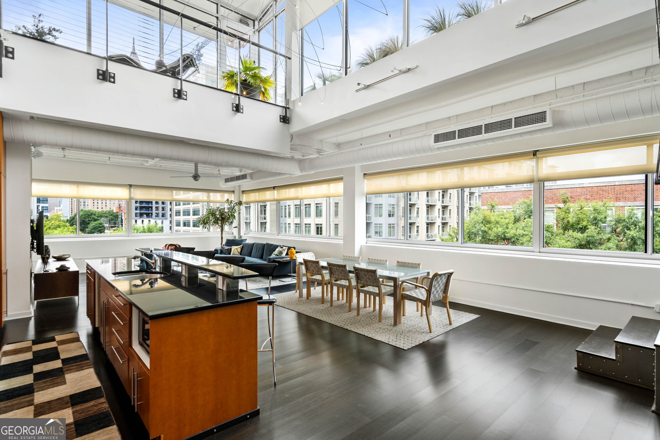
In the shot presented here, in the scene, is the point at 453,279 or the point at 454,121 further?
the point at 453,279

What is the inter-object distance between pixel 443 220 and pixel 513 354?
3.51 metres

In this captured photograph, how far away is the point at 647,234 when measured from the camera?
4602 millimetres

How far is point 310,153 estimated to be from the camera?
728 cm

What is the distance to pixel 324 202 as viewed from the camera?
31.4 ft

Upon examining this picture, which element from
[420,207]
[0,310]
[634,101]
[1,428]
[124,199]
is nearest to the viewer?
[1,428]

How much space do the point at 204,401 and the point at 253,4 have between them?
7312mm

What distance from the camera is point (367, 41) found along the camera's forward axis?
489 centimetres

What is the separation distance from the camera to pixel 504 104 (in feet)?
14.9

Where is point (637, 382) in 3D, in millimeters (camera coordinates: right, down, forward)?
(2934, 1549, 3129)

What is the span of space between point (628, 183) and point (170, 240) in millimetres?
11594

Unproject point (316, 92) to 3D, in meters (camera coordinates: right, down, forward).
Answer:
(-0.22, -2.10, 5.38)

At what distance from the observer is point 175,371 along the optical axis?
2.18 m

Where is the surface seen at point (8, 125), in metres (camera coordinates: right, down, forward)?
(-4.13, -1.21, 4.22)

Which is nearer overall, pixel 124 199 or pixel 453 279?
pixel 453 279

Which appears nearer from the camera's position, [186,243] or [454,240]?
[454,240]

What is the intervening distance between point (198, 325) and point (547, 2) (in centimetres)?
404

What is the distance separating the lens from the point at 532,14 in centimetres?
308

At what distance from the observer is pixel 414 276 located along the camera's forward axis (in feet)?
16.3

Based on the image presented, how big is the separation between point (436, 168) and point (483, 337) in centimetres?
344

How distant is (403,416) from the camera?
103 inches

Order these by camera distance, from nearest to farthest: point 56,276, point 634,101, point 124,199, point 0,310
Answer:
point 634,101 → point 0,310 → point 56,276 → point 124,199

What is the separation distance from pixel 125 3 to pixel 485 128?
6.98 meters
